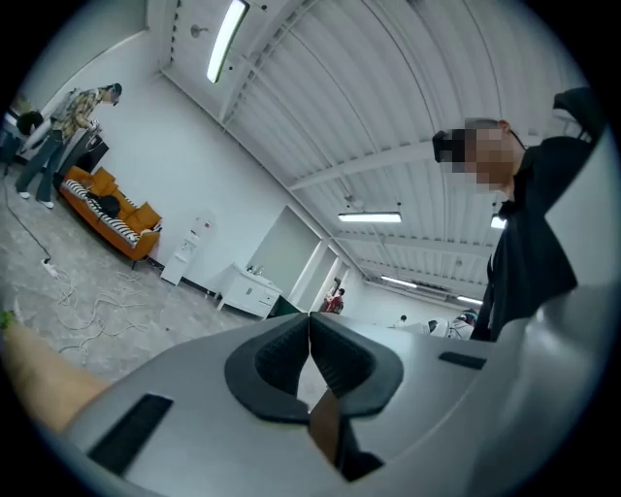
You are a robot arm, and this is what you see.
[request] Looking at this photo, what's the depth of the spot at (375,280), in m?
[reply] 5.038
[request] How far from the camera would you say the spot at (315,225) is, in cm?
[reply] 405.2
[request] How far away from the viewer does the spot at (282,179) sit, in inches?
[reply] 116.0
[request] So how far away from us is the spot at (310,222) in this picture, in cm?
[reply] 392.2
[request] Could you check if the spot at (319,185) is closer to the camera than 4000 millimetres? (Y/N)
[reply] Y
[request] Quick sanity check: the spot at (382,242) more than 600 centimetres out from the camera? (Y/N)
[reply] N
